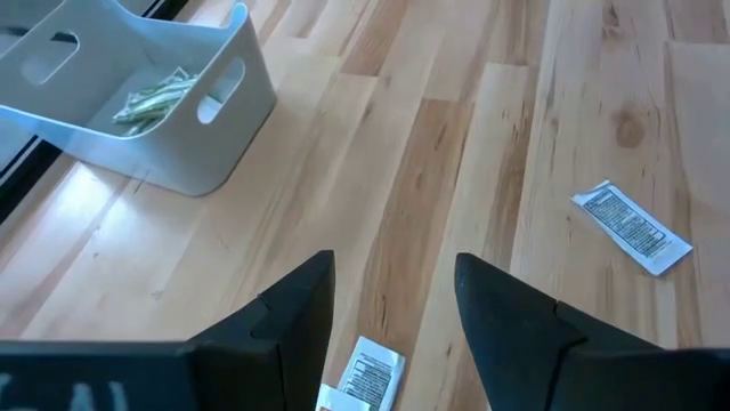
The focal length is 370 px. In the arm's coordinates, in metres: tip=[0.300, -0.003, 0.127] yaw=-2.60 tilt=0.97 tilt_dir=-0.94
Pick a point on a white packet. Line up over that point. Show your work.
White packet: pixel (367, 375)
Going straight down, the gripper lands at: (412, 366)
Offset right in the picture ≈ -0.026 m
Offset up in the picture ≈ -0.004 m
Picture right, in the arm's axes = (cos(yaw), sin(yaw)) = (cos(-2.60), sin(-2.60)) = (-0.857, -0.516)
Picture up, in the arm's axes = (-sin(yaw), cos(yaw)) = (0.516, -0.857)
Move = offset right × picture right + offset up × picture up = -0.026 × (-0.857, -0.516) + (-0.004) × (0.516, -0.857) = (0.020, 0.017) m
New position = tip + move = (0.300, -0.003) + (0.020, 0.017) = (0.320, 0.014) m
Length of the move = √(0.020² + 0.017²) = 0.026 m
Lined up before the move (within 0.02 m)? 0.026 ≥ 0.02, so no
